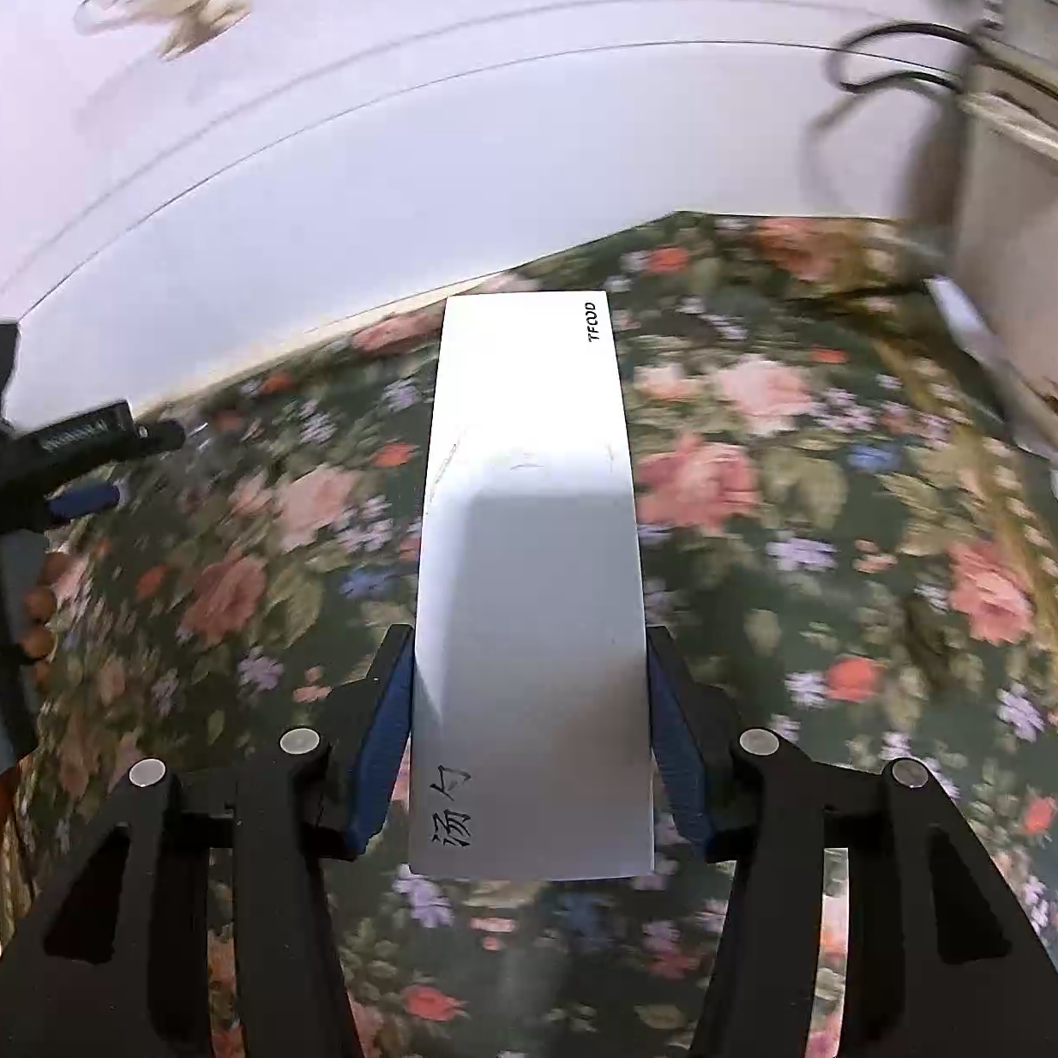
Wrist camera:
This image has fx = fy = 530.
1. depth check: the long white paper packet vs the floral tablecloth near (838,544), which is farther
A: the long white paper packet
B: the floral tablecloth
B
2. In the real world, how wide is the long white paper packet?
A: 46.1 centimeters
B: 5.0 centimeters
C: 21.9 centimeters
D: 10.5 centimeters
B
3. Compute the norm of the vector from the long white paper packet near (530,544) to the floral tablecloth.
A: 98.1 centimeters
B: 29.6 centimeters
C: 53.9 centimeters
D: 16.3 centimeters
D
